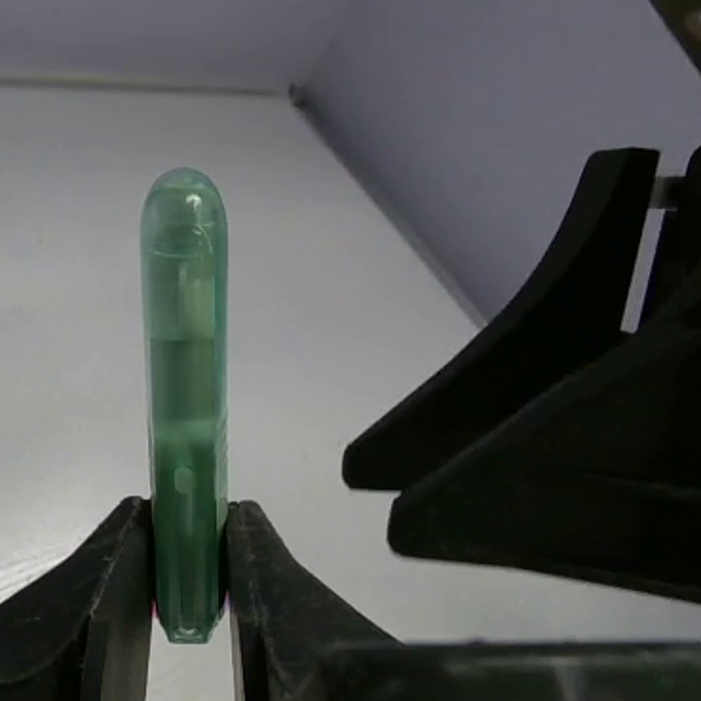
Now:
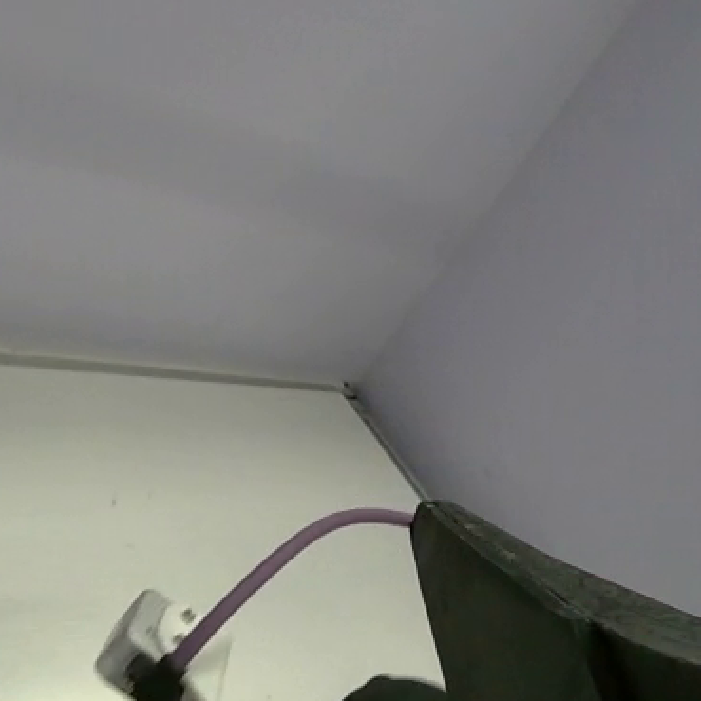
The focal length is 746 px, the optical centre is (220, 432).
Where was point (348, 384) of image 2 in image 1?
[294, 87]
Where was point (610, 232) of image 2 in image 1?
out of view
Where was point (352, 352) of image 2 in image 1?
[296, 41]
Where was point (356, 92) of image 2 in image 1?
out of view
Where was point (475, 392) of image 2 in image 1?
[456, 74]
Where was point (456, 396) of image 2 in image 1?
[431, 83]
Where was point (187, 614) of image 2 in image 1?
moved
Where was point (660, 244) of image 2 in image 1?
out of view
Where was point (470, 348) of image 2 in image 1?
[447, 14]
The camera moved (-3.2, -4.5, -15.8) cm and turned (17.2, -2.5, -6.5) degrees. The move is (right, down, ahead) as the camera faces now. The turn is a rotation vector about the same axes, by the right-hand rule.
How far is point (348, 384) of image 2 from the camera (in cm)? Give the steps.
Same point in image 1: (294, 87)
Lens distortion: small
Corrected for the turn = (294, 87) rotated by (-17.2, 2.5, 6.5) degrees = (343, 342)
Parallax in y = 342 - 384 = -42 px
Pixels from centre = 342 - 432 = -90 px
Depth = (focal length · move down - pixels from centre · move ahead) / parallax = (746 · (-4.5) - (-90) · (-15.8)) / (-42) = (-3357 - 1422) / (-42) = -4779 / (-42) = 113.8 cm
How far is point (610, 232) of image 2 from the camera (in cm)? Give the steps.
Same point in image 1: out of view, so can't triangulate
Depth ≈ 83.8 cm
